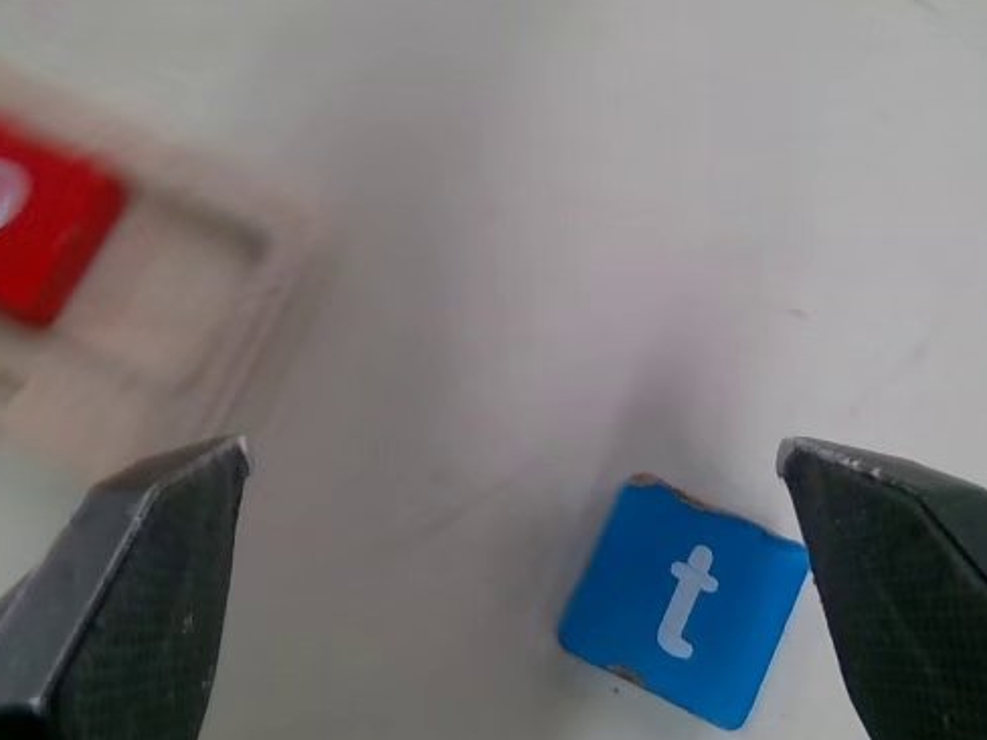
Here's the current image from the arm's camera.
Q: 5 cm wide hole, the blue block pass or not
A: Yes.
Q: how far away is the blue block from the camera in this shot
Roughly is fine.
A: Approximately 12 cm.
